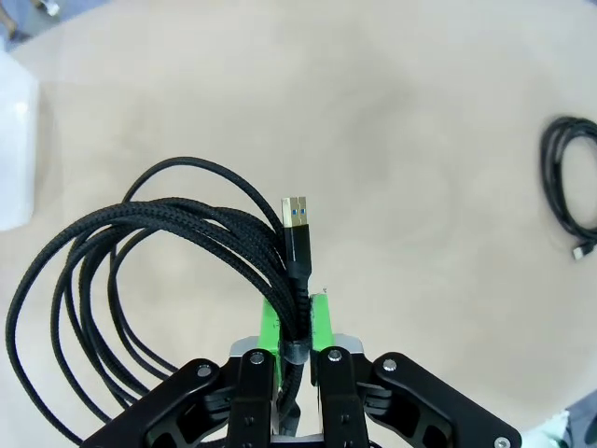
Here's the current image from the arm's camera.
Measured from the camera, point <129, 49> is 11.1 inches away.
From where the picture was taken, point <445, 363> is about 12.4 inches away.
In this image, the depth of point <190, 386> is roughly 3.6 inches.
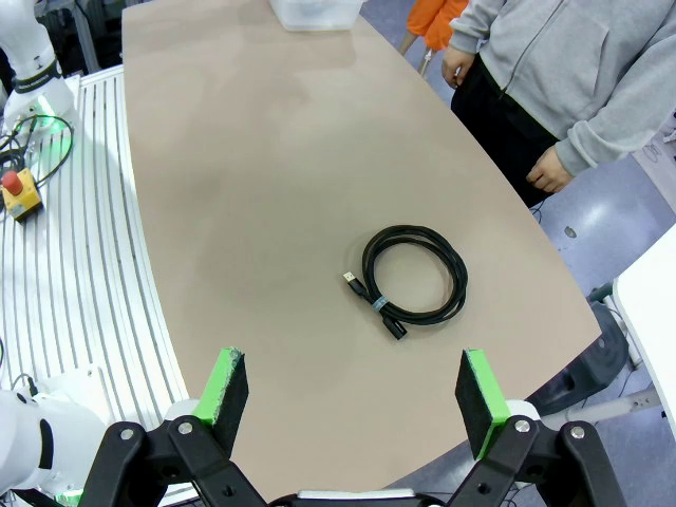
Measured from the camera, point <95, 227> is 24.7 inches away.
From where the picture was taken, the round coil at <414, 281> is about 20.2 inches away.
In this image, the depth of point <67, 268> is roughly 22.8 inches.
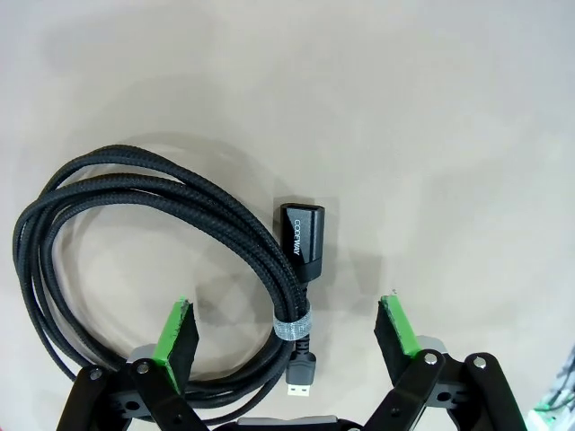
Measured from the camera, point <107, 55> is 4.3 inches away.
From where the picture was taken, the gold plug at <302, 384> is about 6.2 inches away.
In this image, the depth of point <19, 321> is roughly 6.1 inches.
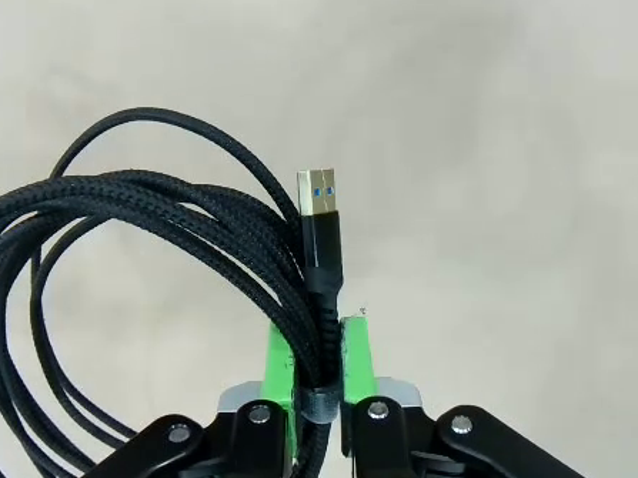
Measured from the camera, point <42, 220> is 5.2 inches away.
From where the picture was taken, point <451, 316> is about 11.3 inches away.
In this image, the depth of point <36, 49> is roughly 10.1 inches.
